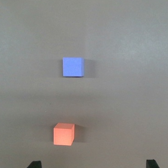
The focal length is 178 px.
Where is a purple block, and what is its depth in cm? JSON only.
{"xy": [73, 66], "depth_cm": 57.0}
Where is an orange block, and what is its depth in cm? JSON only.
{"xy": [63, 134], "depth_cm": 61.3}
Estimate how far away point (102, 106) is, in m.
0.65
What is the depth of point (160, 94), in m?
0.64
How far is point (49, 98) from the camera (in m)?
0.65
